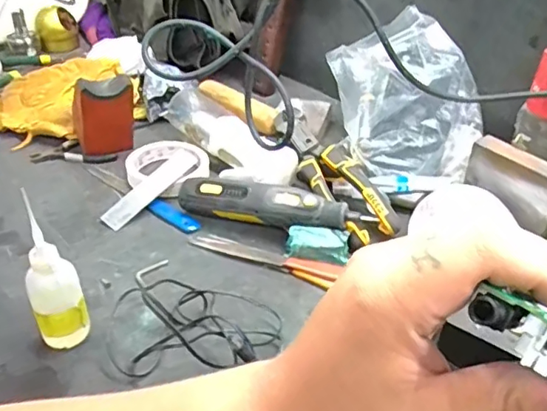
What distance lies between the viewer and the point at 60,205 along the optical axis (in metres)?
0.58

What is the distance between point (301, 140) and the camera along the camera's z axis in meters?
0.62

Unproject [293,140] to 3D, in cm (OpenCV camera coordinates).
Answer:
(2.3, -7.3, 62.1)

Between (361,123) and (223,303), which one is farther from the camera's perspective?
(361,123)

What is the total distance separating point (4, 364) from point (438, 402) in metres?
0.34

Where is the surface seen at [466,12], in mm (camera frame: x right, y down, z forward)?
(226, -225, 640)

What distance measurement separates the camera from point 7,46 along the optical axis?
3.018 ft

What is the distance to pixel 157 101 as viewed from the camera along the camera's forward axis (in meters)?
0.74

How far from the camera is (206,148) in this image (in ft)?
2.13

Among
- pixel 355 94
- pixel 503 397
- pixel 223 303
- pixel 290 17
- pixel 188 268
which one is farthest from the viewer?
pixel 290 17

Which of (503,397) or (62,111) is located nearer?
(503,397)

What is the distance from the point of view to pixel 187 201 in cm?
56.3

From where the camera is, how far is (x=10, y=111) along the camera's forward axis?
28.60 inches

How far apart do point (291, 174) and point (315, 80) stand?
0.29m

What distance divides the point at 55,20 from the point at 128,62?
9.62 inches

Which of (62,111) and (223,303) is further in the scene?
(62,111)

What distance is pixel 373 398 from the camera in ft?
0.68

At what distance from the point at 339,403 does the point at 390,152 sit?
0.46 meters

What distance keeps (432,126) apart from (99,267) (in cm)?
38.7

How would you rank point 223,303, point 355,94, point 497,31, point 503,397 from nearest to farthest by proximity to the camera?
point 503,397, point 223,303, point 497,31, point 355,94

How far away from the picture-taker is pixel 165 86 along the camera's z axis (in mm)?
768

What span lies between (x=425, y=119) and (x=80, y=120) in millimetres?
411

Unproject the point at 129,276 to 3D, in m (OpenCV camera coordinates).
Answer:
(-0.133, 0.066, 0.505)
